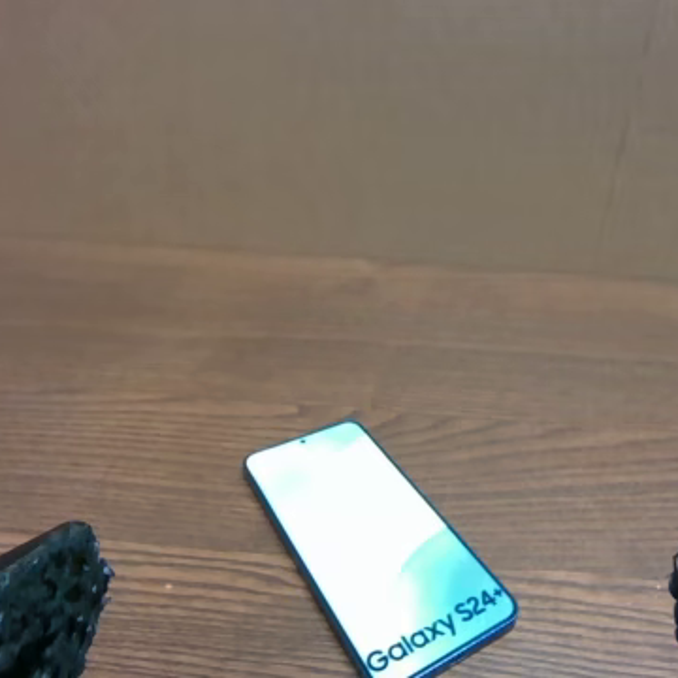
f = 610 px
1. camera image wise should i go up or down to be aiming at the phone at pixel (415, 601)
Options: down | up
down
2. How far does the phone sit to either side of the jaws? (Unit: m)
right: 0.006 meters
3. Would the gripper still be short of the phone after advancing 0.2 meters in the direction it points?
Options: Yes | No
No
